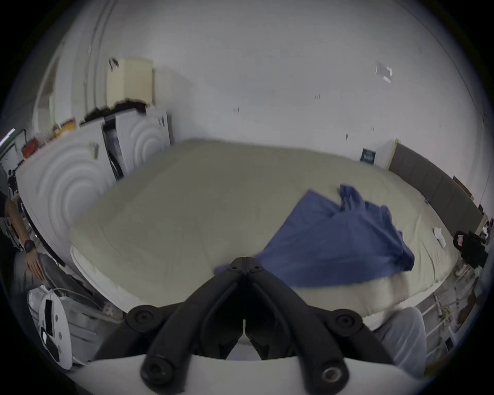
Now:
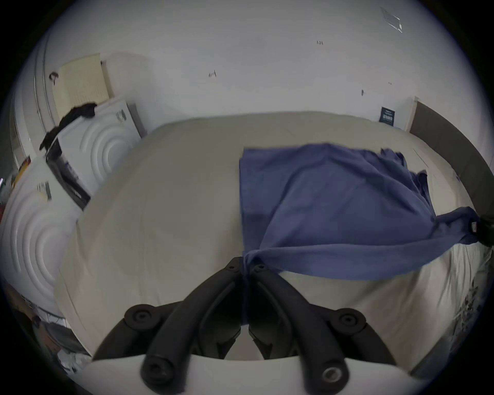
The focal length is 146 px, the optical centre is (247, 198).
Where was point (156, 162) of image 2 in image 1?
[192, 161]
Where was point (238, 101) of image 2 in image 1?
[250, 134]
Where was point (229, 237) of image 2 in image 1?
[240, 196]
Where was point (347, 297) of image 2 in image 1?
[298, 226]
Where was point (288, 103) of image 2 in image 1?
[287, 140]
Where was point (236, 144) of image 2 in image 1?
[247, 160]
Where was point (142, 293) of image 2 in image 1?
[185, 215]
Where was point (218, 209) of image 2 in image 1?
[235, 186]
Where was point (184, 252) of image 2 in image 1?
[216, 199]
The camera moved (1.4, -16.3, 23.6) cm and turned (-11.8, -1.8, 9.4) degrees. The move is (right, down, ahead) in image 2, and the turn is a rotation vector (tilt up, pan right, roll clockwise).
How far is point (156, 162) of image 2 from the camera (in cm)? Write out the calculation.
In image 1: (192, 161)
Lens distortion: too large to triangulate
Estimated depth ≈ 43.7 cm
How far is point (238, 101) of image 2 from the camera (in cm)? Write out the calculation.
In image 1: (250, 134)
Lens distortion: too large to triangulate
Estimated depth ≈ 76.8 cm
